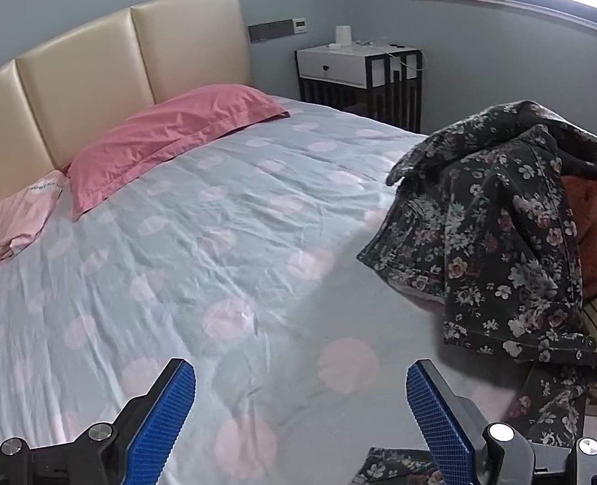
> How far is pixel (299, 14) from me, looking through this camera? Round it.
Close to 143 cm.
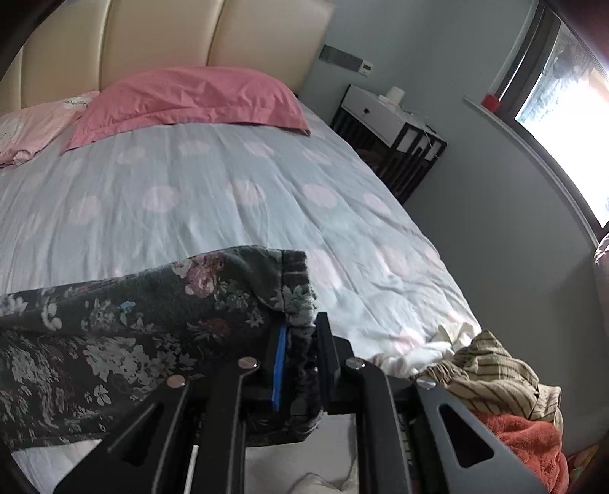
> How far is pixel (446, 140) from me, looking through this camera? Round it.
Close to 95 cm.
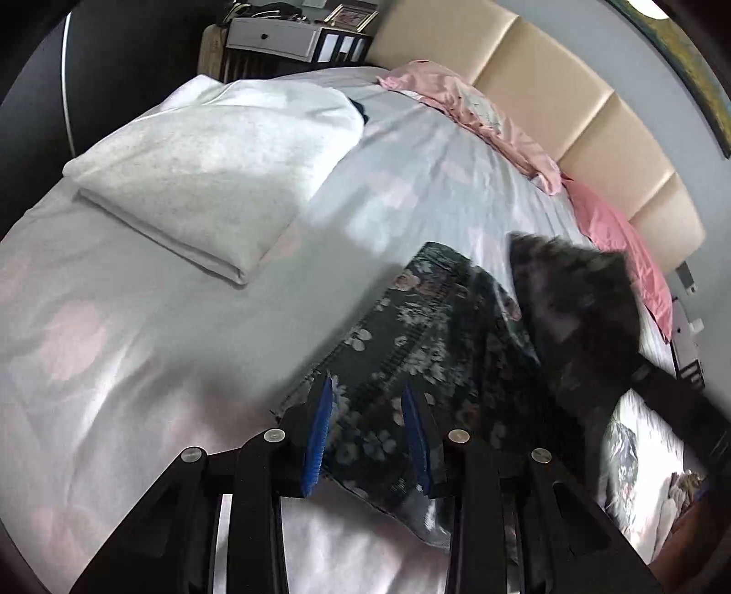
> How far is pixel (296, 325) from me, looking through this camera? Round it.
Close to 19 cm.
